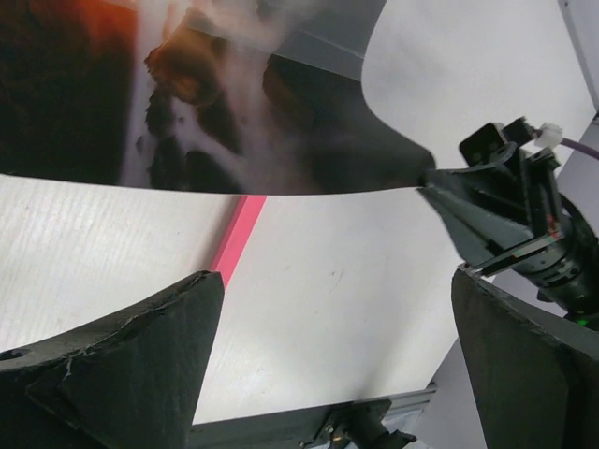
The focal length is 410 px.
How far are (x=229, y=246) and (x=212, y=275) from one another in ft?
0.85

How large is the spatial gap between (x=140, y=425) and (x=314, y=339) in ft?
1.61

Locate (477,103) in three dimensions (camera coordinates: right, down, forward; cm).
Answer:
(25.3, -17.1, 56.2)

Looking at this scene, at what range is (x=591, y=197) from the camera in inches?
31.49

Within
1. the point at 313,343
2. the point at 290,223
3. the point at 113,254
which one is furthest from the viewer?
the point at 313,343

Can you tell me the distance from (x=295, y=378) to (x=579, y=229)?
419 mm

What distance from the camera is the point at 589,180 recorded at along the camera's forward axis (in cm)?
81.2

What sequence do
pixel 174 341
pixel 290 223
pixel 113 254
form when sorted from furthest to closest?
pixel 290 223 > pixel 113 254 > pixel 174 341

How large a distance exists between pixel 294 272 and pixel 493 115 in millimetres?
387

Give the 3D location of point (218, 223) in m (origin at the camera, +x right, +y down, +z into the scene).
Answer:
(-0.076, 0.000, 0.404)

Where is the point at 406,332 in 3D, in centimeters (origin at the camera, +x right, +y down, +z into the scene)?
(19.3, 19.5, 72.0)

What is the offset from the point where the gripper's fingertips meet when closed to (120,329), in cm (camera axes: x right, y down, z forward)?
(-5.3, 0.1, -5.4)

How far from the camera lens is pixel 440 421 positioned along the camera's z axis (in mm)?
939

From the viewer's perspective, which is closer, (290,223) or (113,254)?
(113,254)

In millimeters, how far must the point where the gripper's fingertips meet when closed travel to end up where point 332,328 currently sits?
456

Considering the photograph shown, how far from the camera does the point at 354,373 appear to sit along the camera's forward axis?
67.4cm

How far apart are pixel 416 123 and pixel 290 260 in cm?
23.1

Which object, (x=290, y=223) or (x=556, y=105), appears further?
(x=556, y=105)

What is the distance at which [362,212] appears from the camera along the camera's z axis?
1.702 ft

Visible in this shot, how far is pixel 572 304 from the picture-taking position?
0.31m

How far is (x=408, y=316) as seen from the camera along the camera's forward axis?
0.70 m

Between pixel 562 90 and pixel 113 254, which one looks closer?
pixel 113 254

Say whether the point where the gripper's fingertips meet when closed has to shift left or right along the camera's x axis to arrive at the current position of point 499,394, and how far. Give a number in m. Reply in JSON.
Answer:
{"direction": "right", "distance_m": 0.038}

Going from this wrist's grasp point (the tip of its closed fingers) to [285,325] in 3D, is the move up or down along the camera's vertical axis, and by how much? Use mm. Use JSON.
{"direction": "down", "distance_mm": 107}

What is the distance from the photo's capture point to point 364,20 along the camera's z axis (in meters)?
0.40

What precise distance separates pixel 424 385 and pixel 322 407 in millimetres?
325

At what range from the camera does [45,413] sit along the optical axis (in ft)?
0.21
